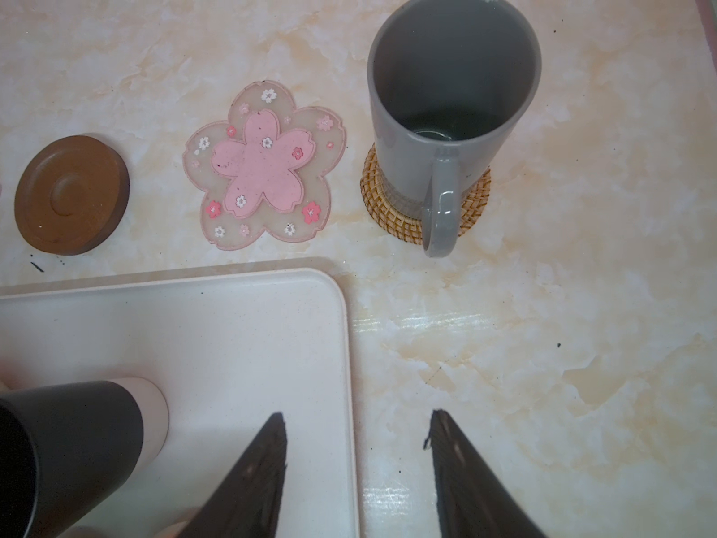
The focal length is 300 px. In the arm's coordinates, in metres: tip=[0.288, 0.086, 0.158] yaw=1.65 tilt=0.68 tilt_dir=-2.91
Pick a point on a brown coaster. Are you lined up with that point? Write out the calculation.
Brown coaster: pixel (73, 185)
Going straight down, the gripper lands at: (376, 366)
Offset right in the image ~ -0.287 m
Offset up in the image ~ 0.154 m
Image right, in the arm's axes = (cos(yaw), sin(yaw)) = (cos(1.65), sin(1.65)) = (-0.079, 0.997)
Image up, in the arm's axes = (-sin(yaw), cos(yaw)) = (-0.997, -0.079)
Move = offset right * image right + offset up * image up = -0.287 * (-0.079, 0.997) + 0.154 * (-0.997, -0.079) = (-0.131, -0.298) m
Target = tip + move = (0.288, 0.086) + (-0.131, -0.298) = (0.157, -0.212) m
Distance to move = sqrt((-0.131)**2 + (-0.298)**2) = 0.326 m
Lined up (within 0.02 m)? 0.326 >= 0.02, so no
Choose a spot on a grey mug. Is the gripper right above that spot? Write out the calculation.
Grey mug: pixel (456, 53)
Going straight down, the gripper lands at: (376, 366)
Offset right in the image ~ 0.055 m
Offset up in the image ~ 0.175 m
Image right, in the arm's axes = (cos(yaw), sin(yaw)) = (cos(1.65), sin(1.65)) = (-0.079, 0.997)
Image up, in the arm's axes = (-sin(yaw), cos(yaw)) = (-0.997, -0.079)
Move = offset right * image right + offset up * image up = 0.055 * (-0.079, 0.997) + 0.175 * (-0.997, -0.079) = (-0.179, 0.041) m
Target = tip + move = (0.288, 0.086) + (-0.179, 0.041) = (0.109, 0.127) m
Distance to move = sqrt((-0.179)**2 + 0.041**2) = 0.184 m
Lined up (within 0.02 m)? 0.184 >= 0.02, so no
